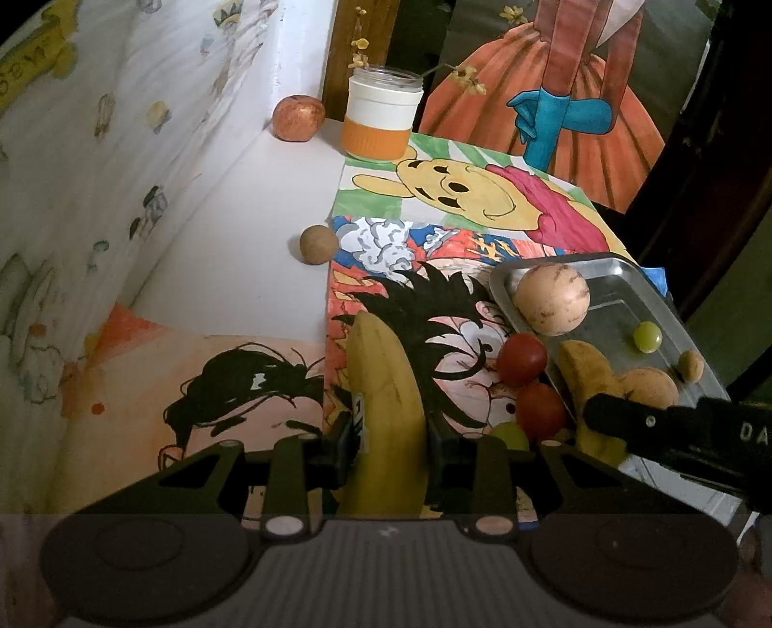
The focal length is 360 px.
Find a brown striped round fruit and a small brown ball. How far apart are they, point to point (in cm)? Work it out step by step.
Brown striped round fruit: pixel (553, 293), depth ≈ 21.6 cm
Small brown ball: pixel (317, 240), depth ≈ 23.3 cm
Offset across the image ≈ 16.0 cm
Depth offset = 23.3 - 21.6 = 1.7 cm
Total distance = sqrt(offset across the image^2 + depth offset^2) = sqrt(16.0^2 + 1.7^2) = 16.1 cm
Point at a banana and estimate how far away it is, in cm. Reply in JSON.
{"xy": [390, 474], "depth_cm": 12.1}
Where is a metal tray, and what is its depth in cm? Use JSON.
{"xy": [623, 297], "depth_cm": 29.3}
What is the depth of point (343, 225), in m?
0.27
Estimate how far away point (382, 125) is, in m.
0.34
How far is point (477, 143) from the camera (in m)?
0.66
